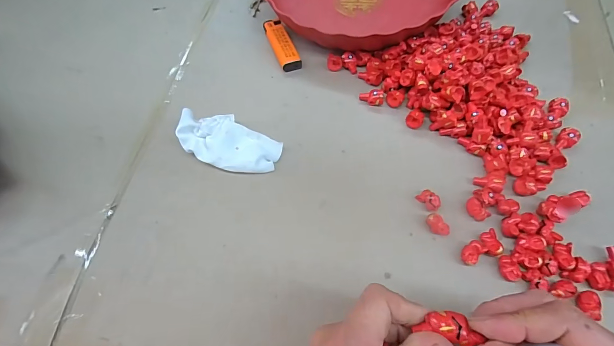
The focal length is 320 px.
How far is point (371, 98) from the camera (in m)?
0.338
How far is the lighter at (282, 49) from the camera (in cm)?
38.5
